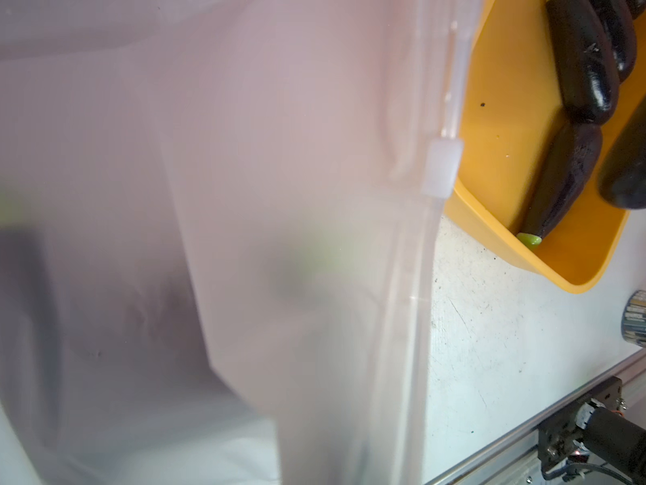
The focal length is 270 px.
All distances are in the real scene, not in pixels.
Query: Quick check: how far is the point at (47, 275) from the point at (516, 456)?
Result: Around 20.8 inches.
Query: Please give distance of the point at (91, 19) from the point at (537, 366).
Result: They're about 20.9 inches apart.
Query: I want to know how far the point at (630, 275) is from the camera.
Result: Approximately 16.4 inches.
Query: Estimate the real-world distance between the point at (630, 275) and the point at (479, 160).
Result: About 15.2 inches apart.
